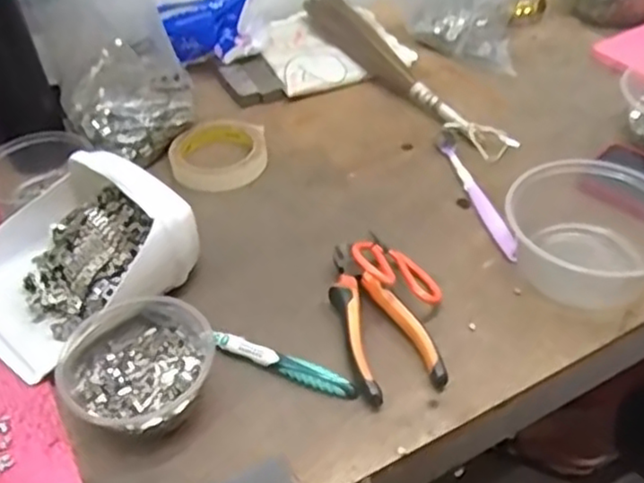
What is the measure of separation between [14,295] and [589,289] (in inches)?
18.36

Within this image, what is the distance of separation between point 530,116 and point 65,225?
0.499 meters

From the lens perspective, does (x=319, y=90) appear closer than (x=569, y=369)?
No

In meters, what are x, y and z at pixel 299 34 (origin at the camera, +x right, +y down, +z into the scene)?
(-0.029, -0.261, 0.864)

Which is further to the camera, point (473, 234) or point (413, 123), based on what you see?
point (413, 123)

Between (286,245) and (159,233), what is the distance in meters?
0.140

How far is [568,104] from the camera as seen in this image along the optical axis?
2.554ft

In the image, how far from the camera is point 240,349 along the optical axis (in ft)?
1.740

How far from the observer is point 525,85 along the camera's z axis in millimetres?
808

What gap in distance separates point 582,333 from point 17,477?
1.381 ft

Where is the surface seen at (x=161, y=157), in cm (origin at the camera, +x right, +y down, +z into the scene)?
(-16.7, -8.8, 71.4)

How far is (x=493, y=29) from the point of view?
2.763 ft

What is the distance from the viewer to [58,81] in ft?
2.458

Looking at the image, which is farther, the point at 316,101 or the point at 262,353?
the point at 316,101

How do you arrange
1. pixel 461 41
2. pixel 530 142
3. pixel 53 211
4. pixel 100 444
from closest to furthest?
pixel 100 444, pixel 53 211, pixel 530 142, pixel 461 41

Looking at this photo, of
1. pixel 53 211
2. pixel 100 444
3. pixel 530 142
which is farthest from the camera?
pixel 530 142

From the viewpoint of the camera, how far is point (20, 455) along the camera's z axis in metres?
0.474

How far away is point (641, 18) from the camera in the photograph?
2.877 feet

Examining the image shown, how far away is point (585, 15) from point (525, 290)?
0.498 m

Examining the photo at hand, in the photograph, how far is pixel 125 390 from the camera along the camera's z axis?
499 mm

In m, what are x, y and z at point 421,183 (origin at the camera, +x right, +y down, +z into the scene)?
(0.098, -0.058, 0.681)

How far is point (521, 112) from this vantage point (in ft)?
2.522

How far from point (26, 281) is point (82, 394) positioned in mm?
134
